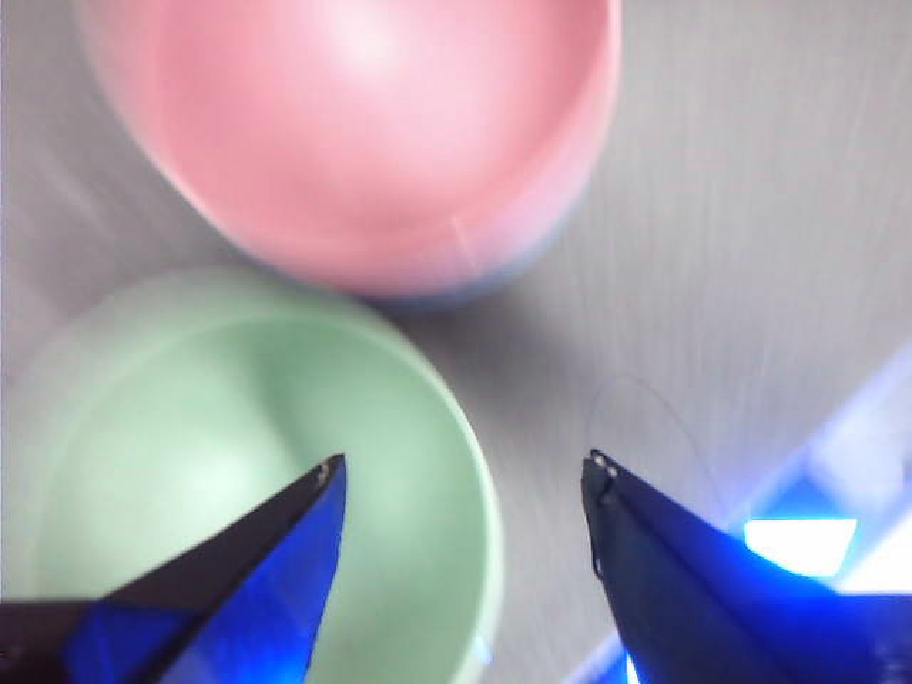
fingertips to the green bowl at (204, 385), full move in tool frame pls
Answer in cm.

left: 9.5, down: 2.5, forward: 10.0

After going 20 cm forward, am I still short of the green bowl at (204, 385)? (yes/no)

No.

